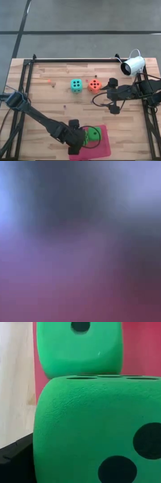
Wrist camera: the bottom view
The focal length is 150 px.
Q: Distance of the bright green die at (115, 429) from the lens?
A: approximately 6.0 cm
